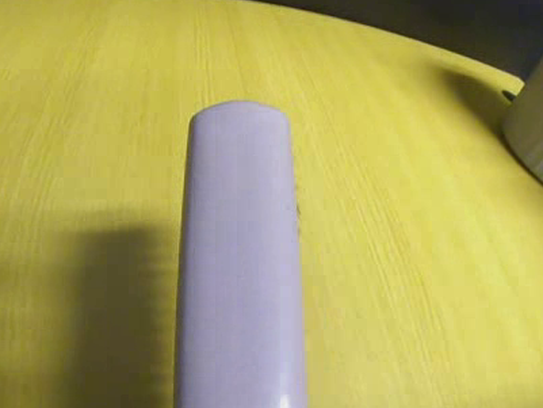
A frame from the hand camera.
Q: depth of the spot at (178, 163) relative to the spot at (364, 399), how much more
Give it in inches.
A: 3.5
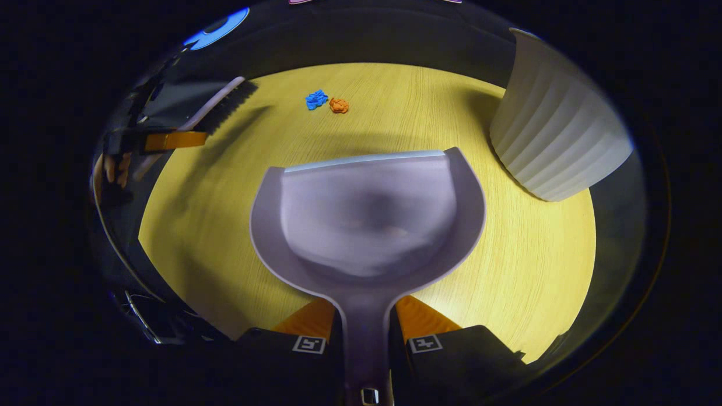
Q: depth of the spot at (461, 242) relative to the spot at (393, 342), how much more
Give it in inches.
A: 2.4
